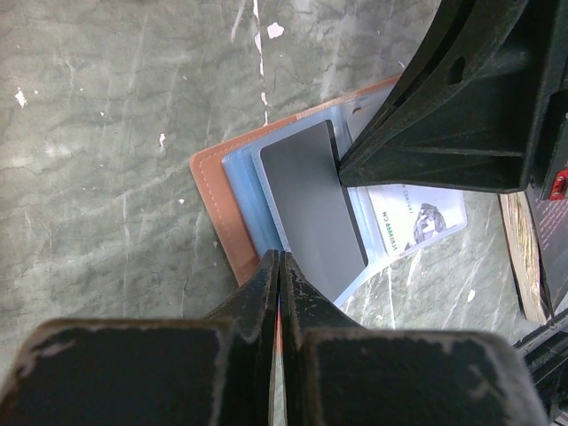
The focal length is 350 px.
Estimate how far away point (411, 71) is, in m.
0.140
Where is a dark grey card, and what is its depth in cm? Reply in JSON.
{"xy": [316, 219], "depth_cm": 16.9}
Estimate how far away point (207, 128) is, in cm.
14.9
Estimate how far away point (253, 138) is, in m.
0.158
